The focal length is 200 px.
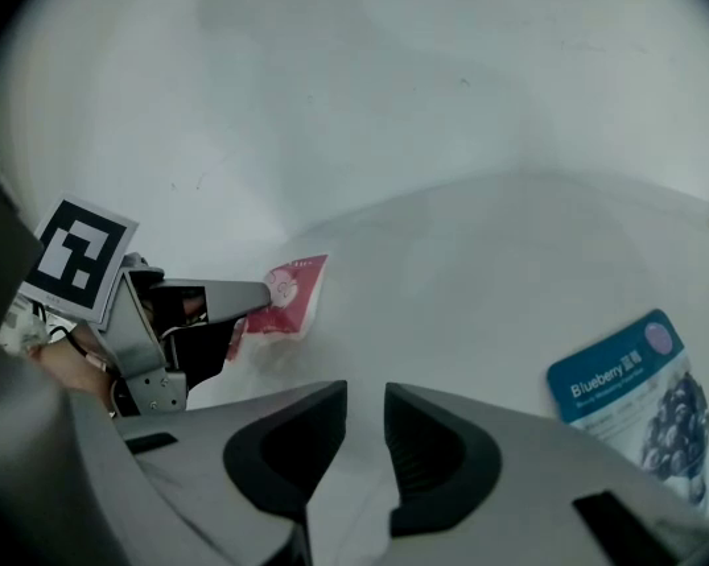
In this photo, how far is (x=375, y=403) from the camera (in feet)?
0.384

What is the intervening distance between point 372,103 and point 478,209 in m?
0.176

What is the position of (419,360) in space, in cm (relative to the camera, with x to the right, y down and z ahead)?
(4.2, 5.2, 12.2)

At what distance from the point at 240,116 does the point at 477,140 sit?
1.044 feet

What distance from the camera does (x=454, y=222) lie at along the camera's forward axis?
0.610 feet

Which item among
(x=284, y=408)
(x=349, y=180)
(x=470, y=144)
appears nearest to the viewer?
(x=284, y=408)

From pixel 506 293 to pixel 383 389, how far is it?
0.109m

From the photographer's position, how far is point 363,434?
0.107 m

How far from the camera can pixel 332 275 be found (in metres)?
0.222

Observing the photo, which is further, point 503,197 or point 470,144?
point 470,144

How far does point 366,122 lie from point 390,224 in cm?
13.5

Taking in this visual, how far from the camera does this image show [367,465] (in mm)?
94

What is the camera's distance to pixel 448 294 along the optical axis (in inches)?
5.56

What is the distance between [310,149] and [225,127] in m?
0.140

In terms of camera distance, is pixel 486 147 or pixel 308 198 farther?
pixel 308 198

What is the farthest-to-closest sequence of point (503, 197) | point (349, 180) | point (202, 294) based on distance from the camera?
point (349, 180) → point (503, 197) → point (202, 294)

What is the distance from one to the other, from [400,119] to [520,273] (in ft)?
0.718

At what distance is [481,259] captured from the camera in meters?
0.146

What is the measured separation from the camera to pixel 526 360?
0.288ft

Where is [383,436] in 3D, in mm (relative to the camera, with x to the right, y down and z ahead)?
(16, 93, 101)

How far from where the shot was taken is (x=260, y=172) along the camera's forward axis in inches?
10.66

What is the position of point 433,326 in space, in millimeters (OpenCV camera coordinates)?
(56, 31, 132)
